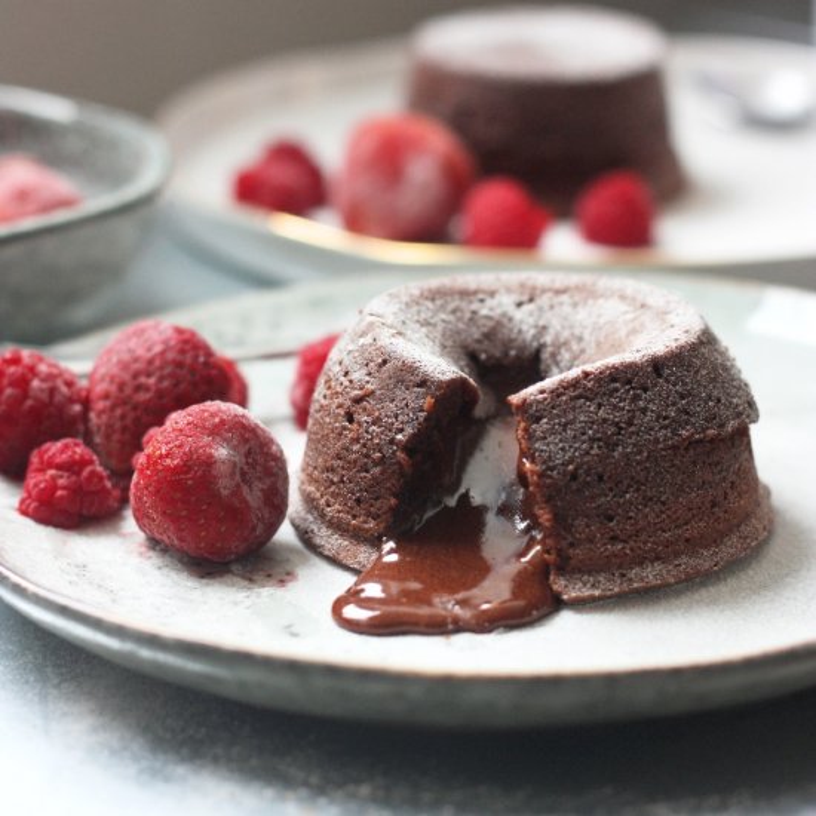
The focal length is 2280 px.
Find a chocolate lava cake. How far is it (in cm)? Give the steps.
Pixel: (568, 416)
Edge pixels: (315, 398), (751, 451)
Span in pixels = √((751 − 315)² + (451 − 398)²) = 439 px
Physical span ≈ 7.1 cm
Distance from the camera = focal length × physical span / span in pixels = 2280 × 7.1 / 439 = 36.9 cm
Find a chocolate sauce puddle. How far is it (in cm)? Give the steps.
Pixel: (457, 568)
Edge pixels: (341, 625), (531, 533)
Span in pixels = √((531 − 341)² + (625 − 533)²) = 211 px
Physical span ≈ 3.3 cm
Distance from the camera = focal length × physical span / span in pixels = 2280 × 3.3 / 211 = 35.7 cm
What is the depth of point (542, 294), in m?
0.397
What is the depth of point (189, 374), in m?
0.394
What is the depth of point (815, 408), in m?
0.424
